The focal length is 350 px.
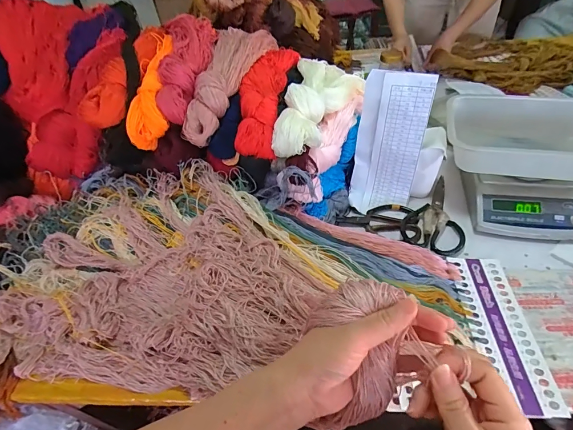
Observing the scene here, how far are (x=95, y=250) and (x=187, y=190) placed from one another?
7.58 inches

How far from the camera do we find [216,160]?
645mm

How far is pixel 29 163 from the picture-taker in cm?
69.3

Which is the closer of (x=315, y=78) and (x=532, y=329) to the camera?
(x=532, y=329)

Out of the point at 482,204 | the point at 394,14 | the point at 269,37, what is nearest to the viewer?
the point at 482,204

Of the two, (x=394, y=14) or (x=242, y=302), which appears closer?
(x=242, y=302)

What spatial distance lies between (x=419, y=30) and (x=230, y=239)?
1285 millimetres

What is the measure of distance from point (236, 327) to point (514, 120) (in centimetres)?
68.5

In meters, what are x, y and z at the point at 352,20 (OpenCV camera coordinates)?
(0.410, -1.199, 2.144)

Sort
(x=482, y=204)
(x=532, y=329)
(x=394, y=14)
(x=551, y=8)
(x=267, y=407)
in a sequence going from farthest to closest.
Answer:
(x=551, y=8) > (x=394, y=14) > (x=482, y=204) > (x=532, y=329) > (x=267, y=407)

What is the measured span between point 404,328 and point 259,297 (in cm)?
27.0

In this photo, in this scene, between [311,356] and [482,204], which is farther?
[482,204]

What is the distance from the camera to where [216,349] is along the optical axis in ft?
1.537

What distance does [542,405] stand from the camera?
0.421 m

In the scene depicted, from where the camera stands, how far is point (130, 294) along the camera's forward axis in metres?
0.583

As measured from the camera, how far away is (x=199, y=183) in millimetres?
634

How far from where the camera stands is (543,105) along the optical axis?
0.674m

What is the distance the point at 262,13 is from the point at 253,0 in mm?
36

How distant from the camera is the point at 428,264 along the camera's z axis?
1.813 feet

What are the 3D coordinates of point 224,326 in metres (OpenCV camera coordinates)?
(-0.084, 0.152, 0.469)

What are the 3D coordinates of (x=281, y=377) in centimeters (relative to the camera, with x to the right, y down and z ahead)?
(-0.4, 12.9, 27.5)

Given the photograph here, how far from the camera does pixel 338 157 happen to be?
673 mm

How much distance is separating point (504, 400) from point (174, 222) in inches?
20.64
